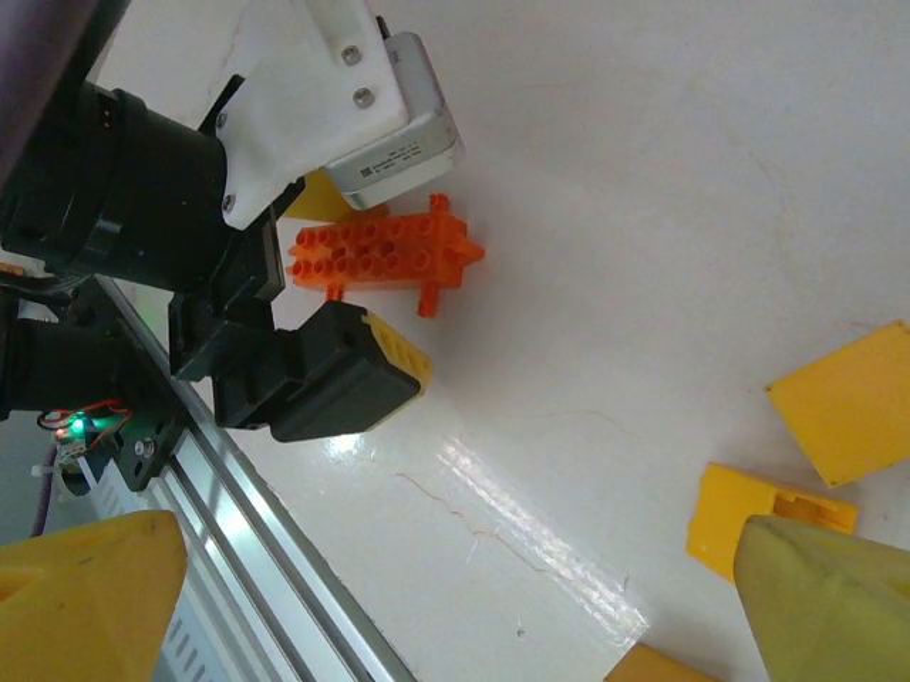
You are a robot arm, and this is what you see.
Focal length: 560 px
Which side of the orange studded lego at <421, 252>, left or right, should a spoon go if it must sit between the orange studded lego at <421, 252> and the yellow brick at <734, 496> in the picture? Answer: right
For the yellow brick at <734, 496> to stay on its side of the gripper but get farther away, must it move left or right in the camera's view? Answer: right
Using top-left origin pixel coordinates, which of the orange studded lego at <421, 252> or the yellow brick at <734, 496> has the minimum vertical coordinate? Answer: the orange studded lego
